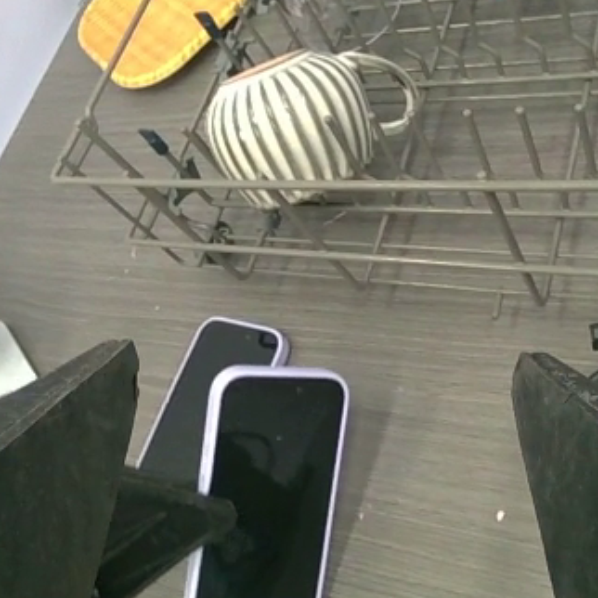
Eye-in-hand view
is the claw on the left of the phone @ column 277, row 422? -> Nope.
To close up the space between the gripper and the mug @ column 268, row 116, which way should the gripper move sideways? -> left
Along the gripper's pointing axis, does a displacement of 60cm leave the fingertips short of the plane level with the mug? -> Nope.
relative to the mug, is the phone down or up in the photo -> down
